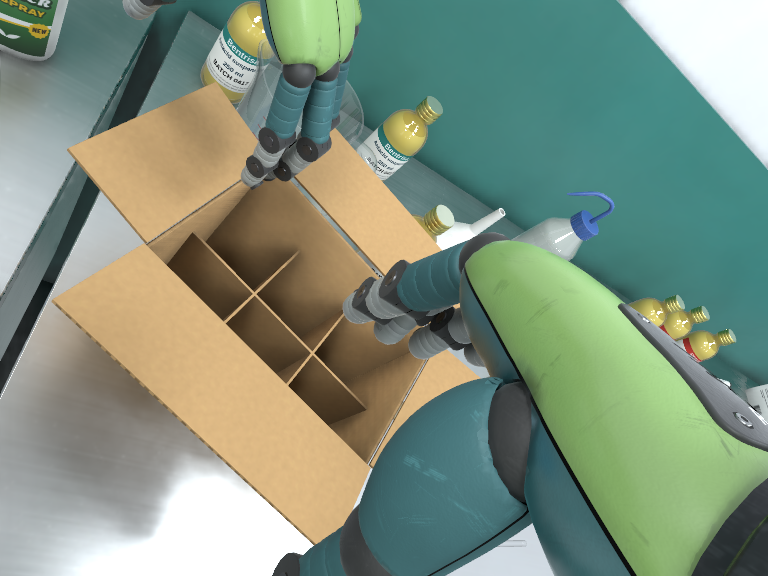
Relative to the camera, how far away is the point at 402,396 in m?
0.431

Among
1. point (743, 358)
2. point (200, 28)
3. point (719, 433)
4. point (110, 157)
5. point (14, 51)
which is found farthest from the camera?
point (743, 358)

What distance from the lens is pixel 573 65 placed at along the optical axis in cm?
71.0

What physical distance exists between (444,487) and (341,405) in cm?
39.1

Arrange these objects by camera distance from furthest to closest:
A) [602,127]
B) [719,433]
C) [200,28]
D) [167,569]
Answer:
[602,127] > [200,28] > [167,569] > [719,433]

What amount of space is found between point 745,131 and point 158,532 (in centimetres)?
90.9

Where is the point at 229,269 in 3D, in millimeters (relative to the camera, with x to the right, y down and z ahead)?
(-127, -15, 435)

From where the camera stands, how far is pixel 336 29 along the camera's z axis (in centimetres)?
27.3

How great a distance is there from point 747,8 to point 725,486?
77.9cm

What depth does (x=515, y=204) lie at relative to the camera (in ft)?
3.095

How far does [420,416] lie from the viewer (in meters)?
0.106

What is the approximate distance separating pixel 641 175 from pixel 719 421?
89.2 centimetres

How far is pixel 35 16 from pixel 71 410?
372mm

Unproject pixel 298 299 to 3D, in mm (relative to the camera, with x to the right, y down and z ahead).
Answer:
(-86, 12, 532)

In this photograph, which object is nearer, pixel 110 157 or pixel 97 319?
pixel 97 319

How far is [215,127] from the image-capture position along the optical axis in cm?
40.7

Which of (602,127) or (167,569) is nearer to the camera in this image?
(167,569)

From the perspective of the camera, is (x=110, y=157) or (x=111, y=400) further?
(x=111, y=400)

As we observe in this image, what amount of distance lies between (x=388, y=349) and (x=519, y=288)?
16.06 inches

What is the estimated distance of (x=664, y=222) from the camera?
37.59 inches

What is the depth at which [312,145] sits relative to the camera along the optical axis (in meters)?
0.317

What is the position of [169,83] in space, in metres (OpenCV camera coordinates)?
(-0.248, -0.237, 0.613)

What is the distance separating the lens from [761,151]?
2.671 ft
